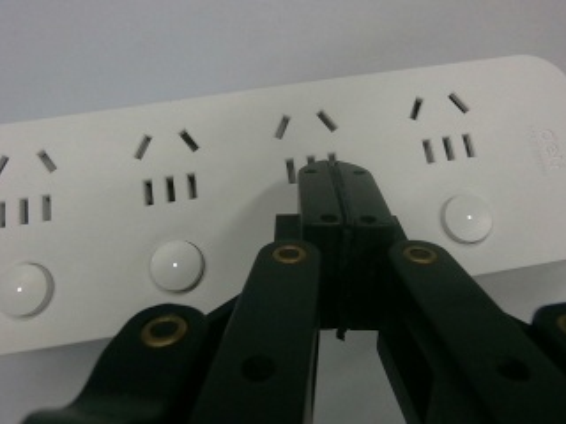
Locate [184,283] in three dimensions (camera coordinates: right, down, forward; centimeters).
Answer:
(-2.6, 1.9, 10.6)

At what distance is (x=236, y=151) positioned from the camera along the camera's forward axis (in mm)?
116

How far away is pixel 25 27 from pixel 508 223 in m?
0.199

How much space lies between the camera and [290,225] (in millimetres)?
90

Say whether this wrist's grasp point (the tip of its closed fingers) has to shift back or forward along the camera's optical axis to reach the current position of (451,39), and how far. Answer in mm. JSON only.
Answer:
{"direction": "forward", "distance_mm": 51}

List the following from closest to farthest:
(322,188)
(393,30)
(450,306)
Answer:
(450,306)
(322,188)
(393,30)

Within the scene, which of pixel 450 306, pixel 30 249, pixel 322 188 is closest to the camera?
pixel 450 306

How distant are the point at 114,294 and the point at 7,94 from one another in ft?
0.351

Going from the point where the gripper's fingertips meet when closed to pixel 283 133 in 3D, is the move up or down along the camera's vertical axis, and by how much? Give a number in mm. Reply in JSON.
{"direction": "up", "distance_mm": 19}

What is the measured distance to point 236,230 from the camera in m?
0.111

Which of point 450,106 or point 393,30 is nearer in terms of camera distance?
point 450,106

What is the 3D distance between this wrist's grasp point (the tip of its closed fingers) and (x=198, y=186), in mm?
36

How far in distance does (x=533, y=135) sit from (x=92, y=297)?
138mm

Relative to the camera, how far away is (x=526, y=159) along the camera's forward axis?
0.113m

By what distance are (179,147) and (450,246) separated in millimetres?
85

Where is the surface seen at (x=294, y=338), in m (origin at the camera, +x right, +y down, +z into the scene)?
(0.002, 0.018, 0.056)

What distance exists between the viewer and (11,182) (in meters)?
0.115

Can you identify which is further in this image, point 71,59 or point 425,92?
point 71,59

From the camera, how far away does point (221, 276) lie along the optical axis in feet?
0.355

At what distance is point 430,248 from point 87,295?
3.56 inches

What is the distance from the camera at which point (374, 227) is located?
0.078 metres

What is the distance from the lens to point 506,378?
0.157 ft

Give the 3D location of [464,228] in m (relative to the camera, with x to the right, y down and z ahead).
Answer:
(0.052, 0.005, 0.107)

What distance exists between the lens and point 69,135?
11.8 cm

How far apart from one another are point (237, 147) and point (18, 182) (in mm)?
64

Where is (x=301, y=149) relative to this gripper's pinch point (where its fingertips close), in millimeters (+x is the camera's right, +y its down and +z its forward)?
(-5, -14, 8)

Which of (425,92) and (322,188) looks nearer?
(322,188)
